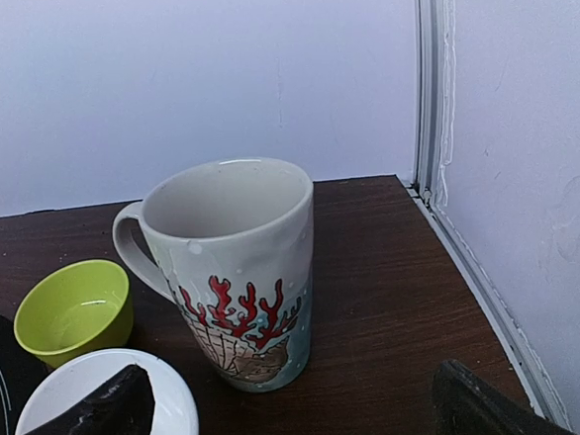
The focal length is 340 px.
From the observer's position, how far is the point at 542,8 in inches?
7.03

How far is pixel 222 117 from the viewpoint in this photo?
0.448 metres

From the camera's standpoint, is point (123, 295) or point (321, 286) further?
point (321, 286)

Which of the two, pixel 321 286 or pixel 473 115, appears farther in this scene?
pixel 473 115

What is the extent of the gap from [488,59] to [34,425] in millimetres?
486

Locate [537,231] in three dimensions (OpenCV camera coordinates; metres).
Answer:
(0.222, 0.014, 0.245)

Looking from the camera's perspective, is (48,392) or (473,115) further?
(473,115)

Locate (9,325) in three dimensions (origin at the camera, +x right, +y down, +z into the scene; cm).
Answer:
(-30.3, 12.0, 26.2)

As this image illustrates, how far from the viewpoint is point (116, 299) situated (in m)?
0.270

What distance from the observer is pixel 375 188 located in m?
0.457

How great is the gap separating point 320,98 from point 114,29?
313mm

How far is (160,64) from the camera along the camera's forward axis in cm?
40.9

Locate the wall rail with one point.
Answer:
[480,295]

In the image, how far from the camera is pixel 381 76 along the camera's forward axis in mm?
422

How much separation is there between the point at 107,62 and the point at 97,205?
0.237 m

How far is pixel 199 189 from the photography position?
8.03 inches

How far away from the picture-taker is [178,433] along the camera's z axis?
13.8 centimetres

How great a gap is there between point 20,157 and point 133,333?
0.456m
